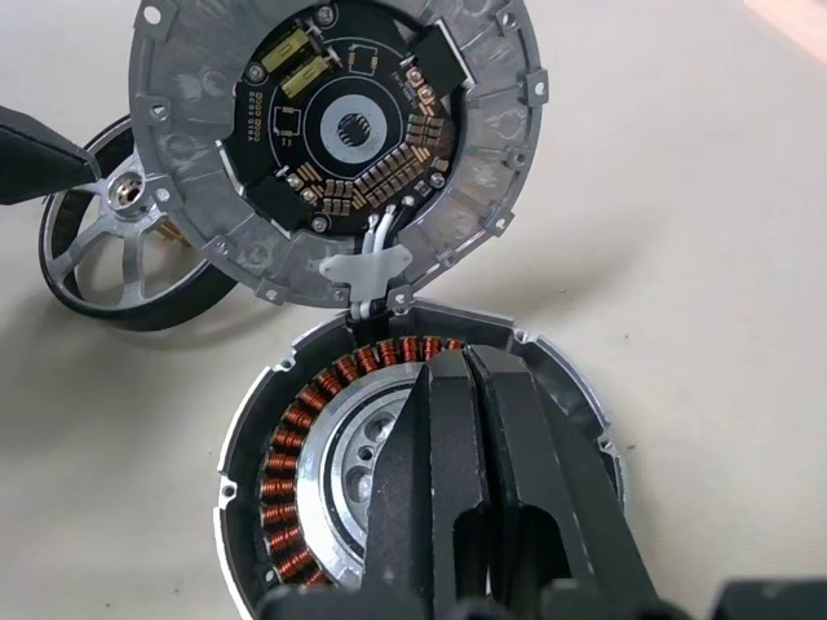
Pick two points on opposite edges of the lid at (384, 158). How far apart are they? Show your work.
Actual span ~ 9.2 cm
Edges: (141, 158), (531, 158)
Apparent span = 531 - 141 = 390 px
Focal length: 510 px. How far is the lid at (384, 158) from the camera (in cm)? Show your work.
Distance from the camera = focal length * actual span / apparent span = 510 * 9.2 / 390 = 12.0 cm
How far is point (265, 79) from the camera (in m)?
0.110
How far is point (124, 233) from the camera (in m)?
0.172
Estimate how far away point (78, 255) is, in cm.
17.8
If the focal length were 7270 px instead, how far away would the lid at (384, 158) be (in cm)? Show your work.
Distance from the camera = focal length * actual span / apparent span = 7270 * 9.2 / 390 = 171.5 cm
